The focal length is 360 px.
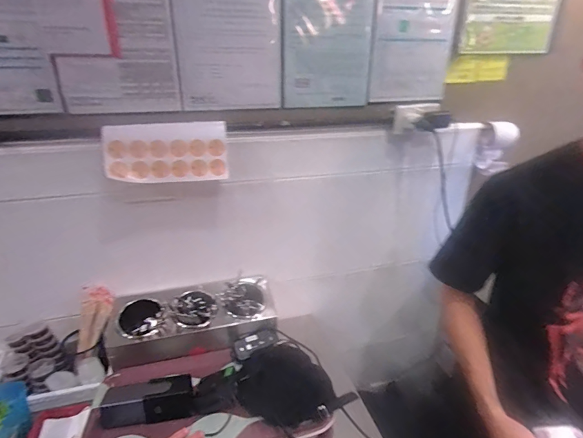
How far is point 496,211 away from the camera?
28.60 inches

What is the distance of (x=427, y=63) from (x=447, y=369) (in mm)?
1047

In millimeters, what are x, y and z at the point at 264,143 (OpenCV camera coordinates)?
(-64, -176, 841)

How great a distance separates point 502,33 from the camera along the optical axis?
0.956 metres

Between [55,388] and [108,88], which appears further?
[55,388]

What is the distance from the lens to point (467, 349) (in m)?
0.735

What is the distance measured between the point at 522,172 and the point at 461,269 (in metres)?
0.229

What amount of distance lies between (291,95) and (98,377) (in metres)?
0.787

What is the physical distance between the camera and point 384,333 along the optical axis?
48.93 inches

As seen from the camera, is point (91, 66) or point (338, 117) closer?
point (91, 66)

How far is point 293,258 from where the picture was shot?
3.439 feet

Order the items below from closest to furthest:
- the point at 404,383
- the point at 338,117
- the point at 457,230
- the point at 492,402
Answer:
the point at 492,402, the point at 457,230, the point at 338,117, the point at 404,383

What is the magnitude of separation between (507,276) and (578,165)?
26.2cm

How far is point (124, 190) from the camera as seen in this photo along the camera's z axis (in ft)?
2.530

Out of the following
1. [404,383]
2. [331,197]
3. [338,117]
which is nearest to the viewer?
[338,117]

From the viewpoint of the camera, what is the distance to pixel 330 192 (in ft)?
3.250

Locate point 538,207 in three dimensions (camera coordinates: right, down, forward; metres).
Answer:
(0.484, -0.023, 0.711)

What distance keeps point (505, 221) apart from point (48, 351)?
103.4 centimetres

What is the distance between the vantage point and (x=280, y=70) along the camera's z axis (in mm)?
839

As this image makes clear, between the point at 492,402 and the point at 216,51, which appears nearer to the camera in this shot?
the point at 492,402

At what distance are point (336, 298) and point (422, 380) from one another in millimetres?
543

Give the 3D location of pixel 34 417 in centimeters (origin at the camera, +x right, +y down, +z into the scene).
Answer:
(-54.0, 41.7, 76.3)

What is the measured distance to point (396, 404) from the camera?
4.506ft
